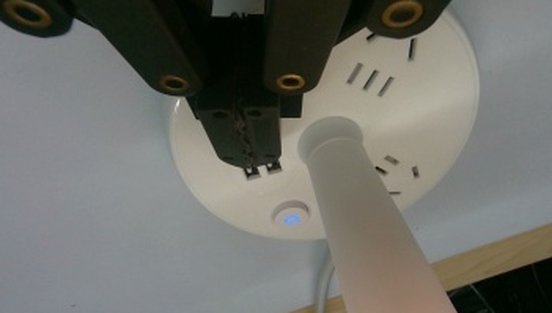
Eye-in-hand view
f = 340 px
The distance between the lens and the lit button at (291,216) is 15 centimeters.
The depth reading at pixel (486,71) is 15 centimeters.
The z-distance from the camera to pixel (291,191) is 14 centimeters.
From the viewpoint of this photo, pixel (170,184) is 17 centimeters away.
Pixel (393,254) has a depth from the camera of 8 centimeters.
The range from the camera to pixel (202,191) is 14 centimeters.
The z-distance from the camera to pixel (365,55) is 11 centimeters.
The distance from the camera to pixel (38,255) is 19 centimeters.
